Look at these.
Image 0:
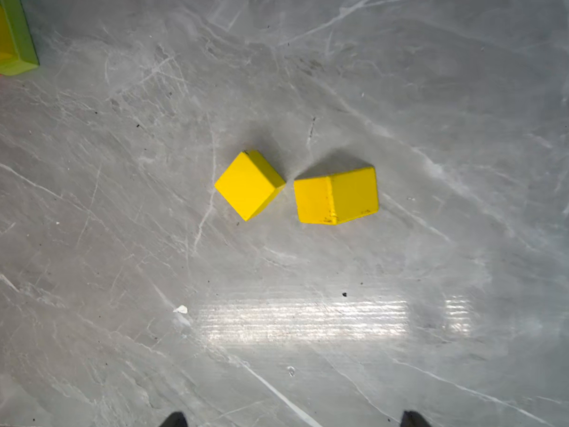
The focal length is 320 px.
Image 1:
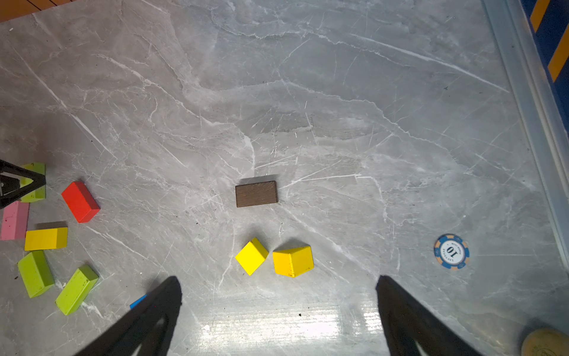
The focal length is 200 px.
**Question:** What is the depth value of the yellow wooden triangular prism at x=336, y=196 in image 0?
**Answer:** approximately 7.6 in

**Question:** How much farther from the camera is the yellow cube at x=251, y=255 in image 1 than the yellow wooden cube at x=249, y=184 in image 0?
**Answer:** 2.5 in

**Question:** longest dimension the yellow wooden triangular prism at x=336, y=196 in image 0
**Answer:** approximately 2.1 in

